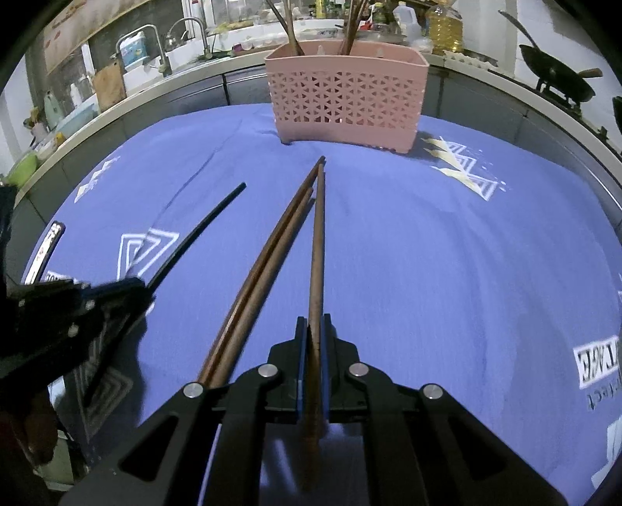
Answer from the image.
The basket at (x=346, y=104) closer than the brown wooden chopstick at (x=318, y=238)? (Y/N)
N
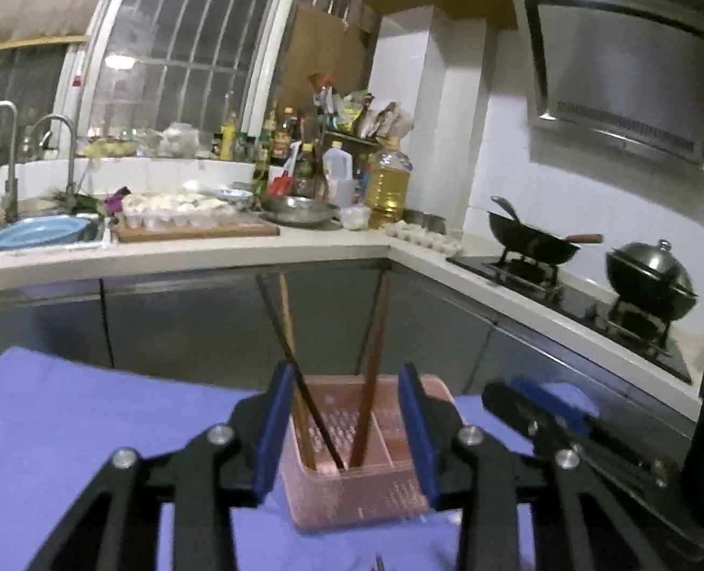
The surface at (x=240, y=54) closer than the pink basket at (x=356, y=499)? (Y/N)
N
